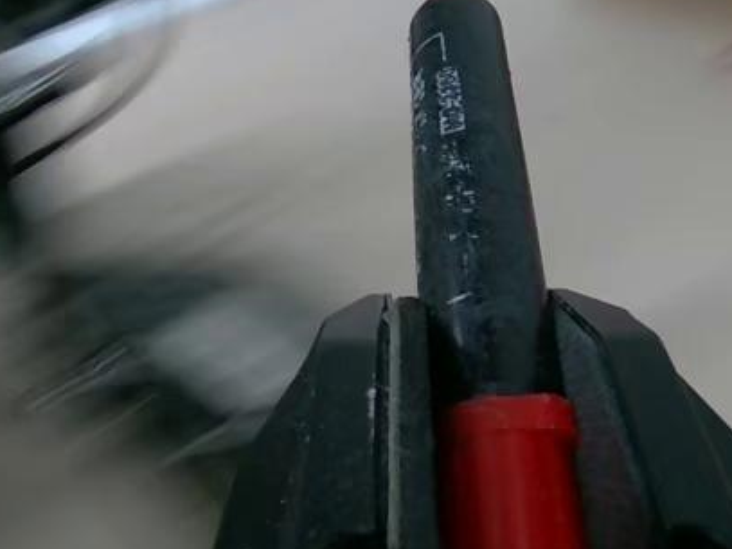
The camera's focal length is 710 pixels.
camera range to point [558, 351]: 0.082 meters
the red marker at [473, 243] z-depth: 0.089 meters
the red marker at [473, 243]–point [558, 351] distance: 0.017 meters
front-most of point [357, 461], point [531, 256]: point [357, 461]
point [357, 461] → point [624, 398] length: 0.026 meters
camera depth of point [409, 470]: 0.063 meters
